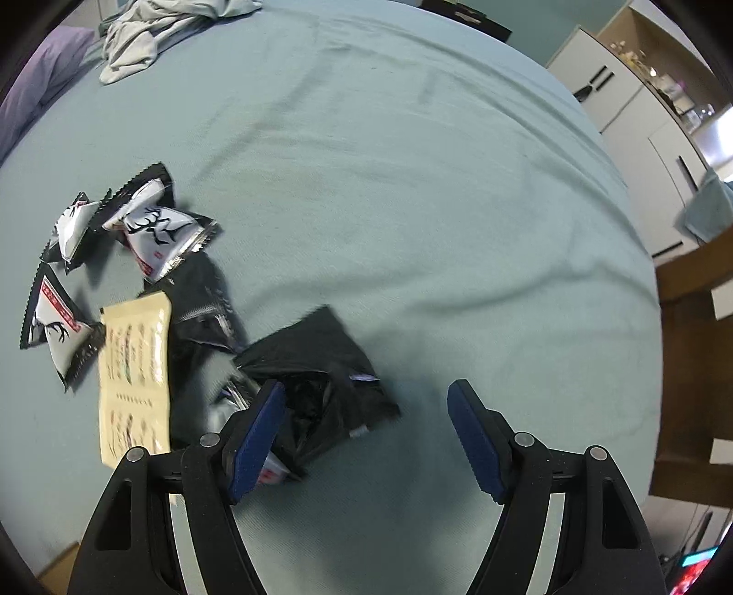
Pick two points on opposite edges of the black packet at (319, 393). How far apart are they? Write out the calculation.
Real size ≈ 4.8 cm
Edges: (284, 328), (344, 439)
Apparent size = √((344 − 284)² + (439 − 328)²) = 126 px
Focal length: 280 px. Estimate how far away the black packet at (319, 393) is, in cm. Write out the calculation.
Distance from the camera = focal length × real size / apparent size = 280 × 4.8 / 126 = 10.7 cm
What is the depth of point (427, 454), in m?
0.110
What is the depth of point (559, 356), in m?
0.136
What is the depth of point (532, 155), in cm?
17.5
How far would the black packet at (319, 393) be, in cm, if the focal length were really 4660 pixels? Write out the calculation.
Distance from the camera = focal length × real size / apparent size = 4660 × 4.8 / 126 = 177.5 cm
